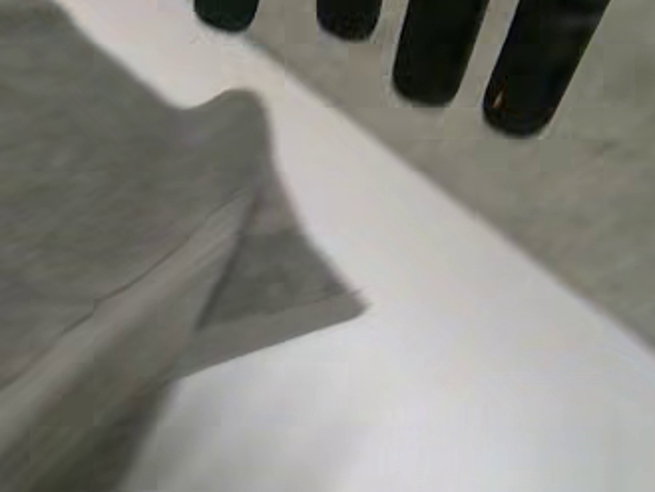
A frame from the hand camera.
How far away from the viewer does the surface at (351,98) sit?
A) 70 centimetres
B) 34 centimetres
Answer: A
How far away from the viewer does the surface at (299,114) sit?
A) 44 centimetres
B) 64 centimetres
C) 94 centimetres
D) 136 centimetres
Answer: B
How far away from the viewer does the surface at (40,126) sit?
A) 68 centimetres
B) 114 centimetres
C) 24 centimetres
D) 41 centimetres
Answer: D
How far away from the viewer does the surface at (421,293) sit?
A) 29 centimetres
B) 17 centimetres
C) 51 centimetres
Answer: C
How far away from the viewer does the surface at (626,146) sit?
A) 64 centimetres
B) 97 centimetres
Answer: A
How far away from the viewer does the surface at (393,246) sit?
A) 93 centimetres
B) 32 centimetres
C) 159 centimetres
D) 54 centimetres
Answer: D
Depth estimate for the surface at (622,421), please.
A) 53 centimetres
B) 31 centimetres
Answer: A
